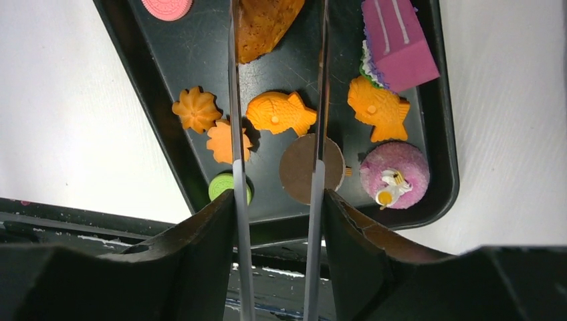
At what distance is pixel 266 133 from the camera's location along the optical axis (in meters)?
0.265

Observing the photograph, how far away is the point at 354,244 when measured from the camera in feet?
0.264

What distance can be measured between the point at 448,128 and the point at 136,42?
0.263 m

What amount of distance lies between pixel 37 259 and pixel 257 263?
0.315 metres

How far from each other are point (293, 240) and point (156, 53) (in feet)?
0.699

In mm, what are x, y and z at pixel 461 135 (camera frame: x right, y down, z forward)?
(146, -21, 233)

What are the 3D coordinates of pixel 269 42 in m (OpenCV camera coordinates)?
(-0.009, -0.089, 0.214)

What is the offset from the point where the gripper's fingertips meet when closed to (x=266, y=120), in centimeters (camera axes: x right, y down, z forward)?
(-1.2, -5.1, 9.5)

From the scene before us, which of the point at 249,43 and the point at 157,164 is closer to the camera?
the point at 249,43

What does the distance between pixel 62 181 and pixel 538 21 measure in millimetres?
475

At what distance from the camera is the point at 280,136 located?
0.864 ft

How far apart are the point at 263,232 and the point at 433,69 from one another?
207 millimetres

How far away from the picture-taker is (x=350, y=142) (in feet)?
0.829

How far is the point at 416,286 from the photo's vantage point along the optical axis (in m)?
0.050

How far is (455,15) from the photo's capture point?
0.203m

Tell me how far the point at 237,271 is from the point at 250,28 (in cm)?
26.5

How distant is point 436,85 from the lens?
204 mm

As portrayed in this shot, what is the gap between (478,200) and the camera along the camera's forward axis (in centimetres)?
25.0

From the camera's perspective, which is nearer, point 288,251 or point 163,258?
point 163,258

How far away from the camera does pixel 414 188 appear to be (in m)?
0.227

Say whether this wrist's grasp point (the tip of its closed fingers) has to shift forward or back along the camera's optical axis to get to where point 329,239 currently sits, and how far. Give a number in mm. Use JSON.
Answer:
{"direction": "back", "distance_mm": 28}

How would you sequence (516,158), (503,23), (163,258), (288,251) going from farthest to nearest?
1. (288,251)
2. (516,158)
3. (503,23)
4. (163,258)

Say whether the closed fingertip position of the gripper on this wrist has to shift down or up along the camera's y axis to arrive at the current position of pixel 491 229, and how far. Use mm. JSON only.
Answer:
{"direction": "down", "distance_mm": 45}

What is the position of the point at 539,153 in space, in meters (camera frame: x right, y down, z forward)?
(0.204, -0.006, 0.226)

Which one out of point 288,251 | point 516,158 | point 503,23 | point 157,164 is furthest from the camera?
point 288,251

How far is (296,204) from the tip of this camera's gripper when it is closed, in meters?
0.141
